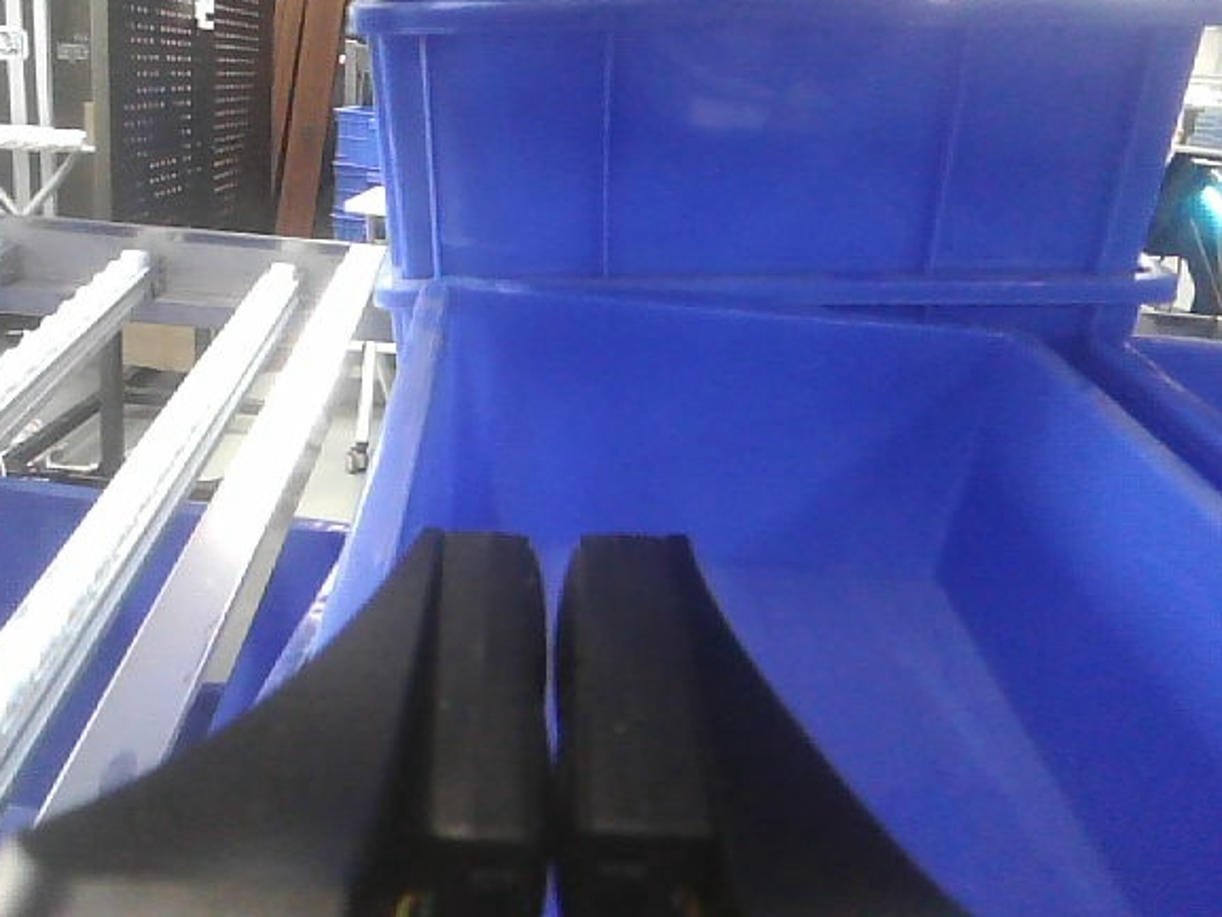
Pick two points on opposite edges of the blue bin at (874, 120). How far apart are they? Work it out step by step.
Actual size ~ 44.0 cm
Edge pixels: (382, 120), (1174, 120)
Size in pixels = 1174 - 382 = 792 px
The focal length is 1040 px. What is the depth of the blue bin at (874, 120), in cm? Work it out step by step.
Depth = focal length * actual size / size in pixels = 1040 * 44.0 / 792 = 57.8 cm
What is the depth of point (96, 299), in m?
0.96
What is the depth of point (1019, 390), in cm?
57.8
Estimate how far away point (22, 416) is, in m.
0.81
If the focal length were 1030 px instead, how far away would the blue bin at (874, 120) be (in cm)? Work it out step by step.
Depth = focal length * actual size / size in pixels = 1030 * 44.0 / 792 = 57.2 cm
